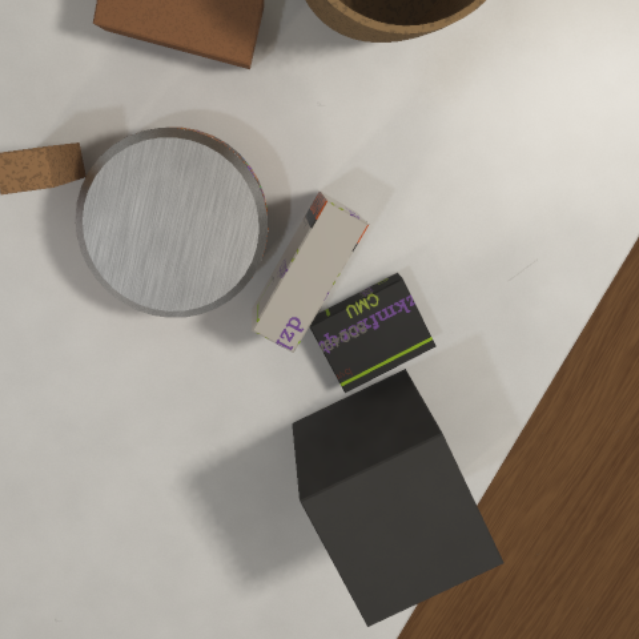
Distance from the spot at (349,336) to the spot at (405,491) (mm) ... 90 mm
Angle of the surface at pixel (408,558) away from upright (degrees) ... 90 degrees
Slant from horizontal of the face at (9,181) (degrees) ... 0 degrees
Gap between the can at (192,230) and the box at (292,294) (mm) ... 10 mm
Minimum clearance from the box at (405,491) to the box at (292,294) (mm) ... 46 mm
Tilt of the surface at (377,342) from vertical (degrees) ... 90 degrees
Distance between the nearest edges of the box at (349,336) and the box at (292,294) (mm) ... 5 mm
